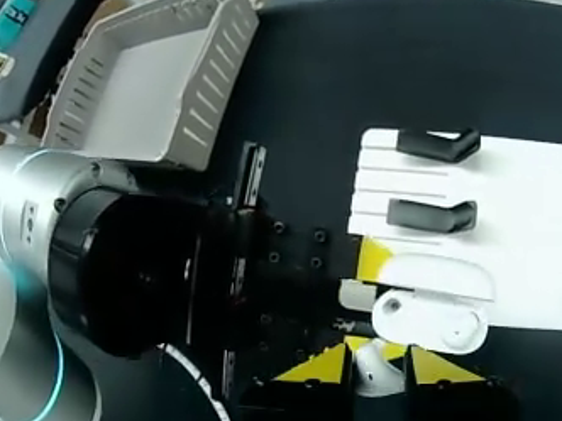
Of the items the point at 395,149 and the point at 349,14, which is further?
the point at 349,14

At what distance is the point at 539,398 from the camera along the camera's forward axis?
201 millimetres

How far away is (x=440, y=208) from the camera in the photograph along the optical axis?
248mm

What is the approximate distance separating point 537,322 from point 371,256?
0.179 m

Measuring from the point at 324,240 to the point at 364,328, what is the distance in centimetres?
4.4

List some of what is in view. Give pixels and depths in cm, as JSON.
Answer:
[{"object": "open case", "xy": [439, 327], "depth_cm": 12.9}, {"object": "small white earbud", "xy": [373, 372], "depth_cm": 10.8}]

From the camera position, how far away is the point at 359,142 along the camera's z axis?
322 mm

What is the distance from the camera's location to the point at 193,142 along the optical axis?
0.367 m

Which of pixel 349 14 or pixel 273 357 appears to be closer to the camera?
pixel 273 357

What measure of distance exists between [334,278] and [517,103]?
9.85 inches

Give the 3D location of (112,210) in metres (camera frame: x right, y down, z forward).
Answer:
(-0.065, 0.000, 0.125)

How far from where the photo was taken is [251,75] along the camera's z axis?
1.333 feet

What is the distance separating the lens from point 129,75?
1.757 ft

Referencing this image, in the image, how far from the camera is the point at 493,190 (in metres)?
0.251

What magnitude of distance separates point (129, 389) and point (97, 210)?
372 mm

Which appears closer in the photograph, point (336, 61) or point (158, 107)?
point (336, 61)

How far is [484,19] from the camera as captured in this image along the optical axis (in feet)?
0.965

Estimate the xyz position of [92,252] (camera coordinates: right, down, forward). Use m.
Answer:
(-0.069, 0.014, 0.116)
